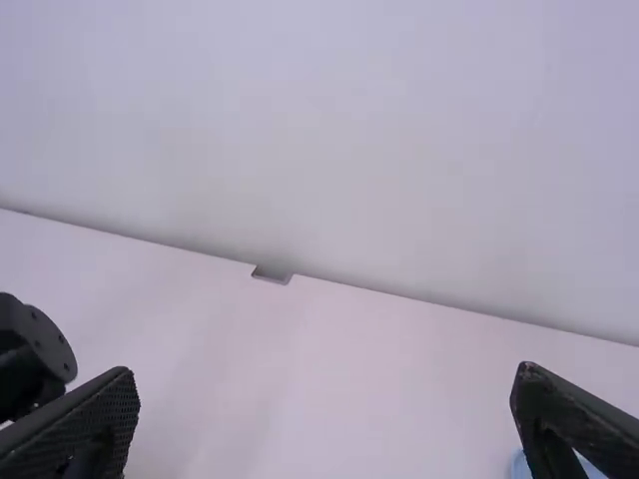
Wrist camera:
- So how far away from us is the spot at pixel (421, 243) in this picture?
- Somewhere near 578 mm.
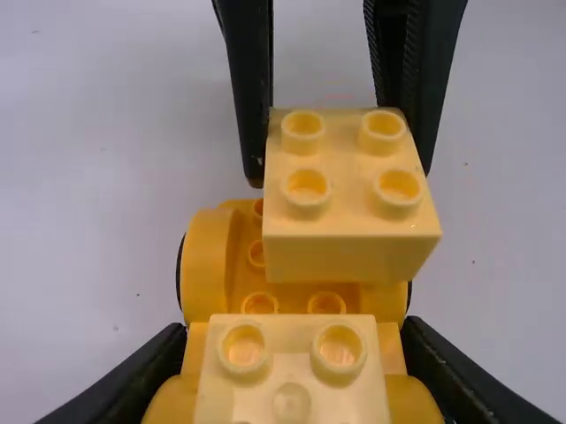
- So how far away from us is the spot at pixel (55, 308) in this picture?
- Somewhere near 111 mm.
